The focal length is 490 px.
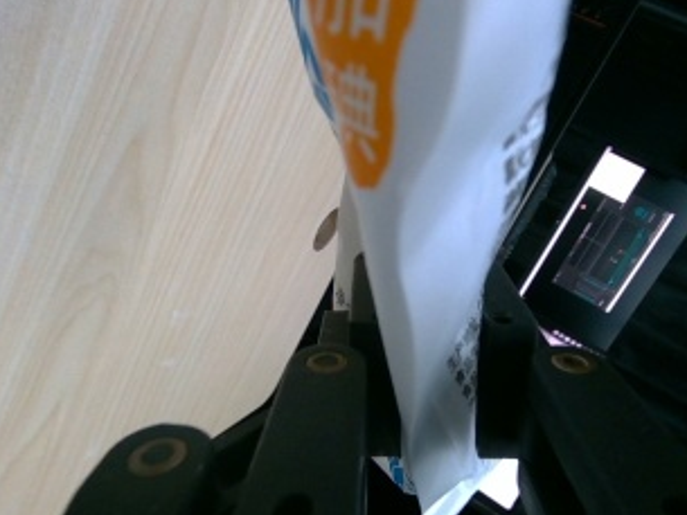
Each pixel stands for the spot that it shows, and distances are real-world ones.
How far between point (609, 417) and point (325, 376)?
37 mm

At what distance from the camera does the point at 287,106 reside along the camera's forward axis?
0.312 meters

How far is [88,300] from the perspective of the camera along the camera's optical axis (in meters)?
0.253

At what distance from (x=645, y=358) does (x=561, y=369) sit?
2628mm

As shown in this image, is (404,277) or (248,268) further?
(248,268)

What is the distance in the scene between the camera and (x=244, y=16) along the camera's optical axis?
0.241m

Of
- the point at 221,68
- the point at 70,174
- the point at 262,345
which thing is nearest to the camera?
the point at 70,174

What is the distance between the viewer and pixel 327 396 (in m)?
0.065

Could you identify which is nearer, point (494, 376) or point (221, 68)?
point (494, 376)

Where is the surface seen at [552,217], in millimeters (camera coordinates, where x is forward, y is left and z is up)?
(1809, -799, 154)

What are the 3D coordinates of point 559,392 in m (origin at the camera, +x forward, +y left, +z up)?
(0.063, -0.029, -0.018)

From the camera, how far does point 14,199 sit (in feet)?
0.630

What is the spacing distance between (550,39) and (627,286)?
79.84 inches

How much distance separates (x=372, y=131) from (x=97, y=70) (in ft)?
0.583

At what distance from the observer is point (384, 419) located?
0.260 feet

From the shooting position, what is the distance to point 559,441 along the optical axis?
5.9 cm

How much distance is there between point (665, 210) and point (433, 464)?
1.941 metres

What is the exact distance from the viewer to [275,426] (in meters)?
0.061

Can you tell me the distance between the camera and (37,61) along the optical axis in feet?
0.566

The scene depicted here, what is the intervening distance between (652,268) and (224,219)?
6.097 ft

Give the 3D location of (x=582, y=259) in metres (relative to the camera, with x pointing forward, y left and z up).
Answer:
(1.817, -0.919, -0.009)

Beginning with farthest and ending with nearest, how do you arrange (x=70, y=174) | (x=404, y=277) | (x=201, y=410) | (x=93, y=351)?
1. (x=201, y=410)
2. (x=93, y=351)
3. (x=70, y=174)
4. (x=404, y=277)

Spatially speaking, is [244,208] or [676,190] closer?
[244,208]
